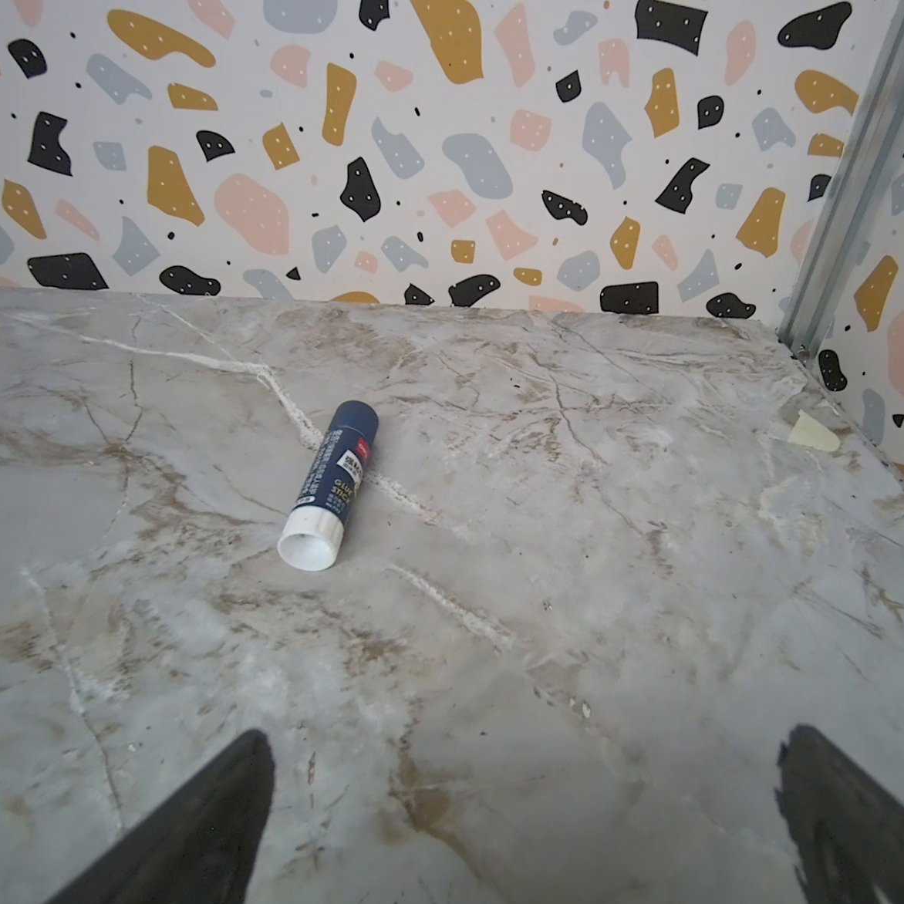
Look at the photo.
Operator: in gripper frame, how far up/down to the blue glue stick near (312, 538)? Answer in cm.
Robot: 4.7 centimeters down
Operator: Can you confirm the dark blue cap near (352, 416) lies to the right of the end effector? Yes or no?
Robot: no
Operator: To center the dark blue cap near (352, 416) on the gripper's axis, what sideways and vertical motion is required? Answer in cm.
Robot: 9.4 centimeters left; 2.2 centimeters down
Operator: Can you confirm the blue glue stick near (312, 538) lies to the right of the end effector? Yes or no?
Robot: no
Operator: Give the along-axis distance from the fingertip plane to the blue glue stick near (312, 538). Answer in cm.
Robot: 13.2 centimeters
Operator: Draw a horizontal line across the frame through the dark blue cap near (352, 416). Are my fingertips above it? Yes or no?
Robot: no
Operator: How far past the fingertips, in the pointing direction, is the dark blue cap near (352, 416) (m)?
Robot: 0.206 meters
